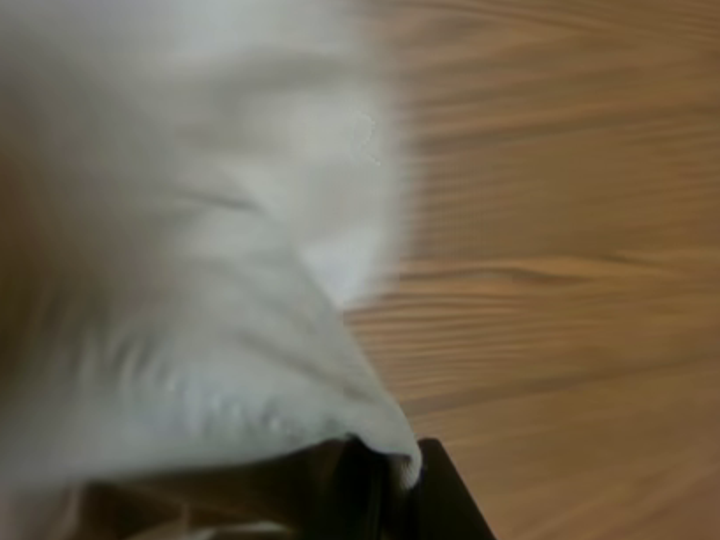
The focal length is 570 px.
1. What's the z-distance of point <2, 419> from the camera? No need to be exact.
9 inches
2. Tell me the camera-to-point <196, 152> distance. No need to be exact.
9 inches
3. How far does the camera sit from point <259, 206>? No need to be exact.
10 inches
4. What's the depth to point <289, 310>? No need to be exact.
10 inches
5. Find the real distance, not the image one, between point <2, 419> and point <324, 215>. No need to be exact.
6 inches
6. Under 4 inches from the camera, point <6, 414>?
no
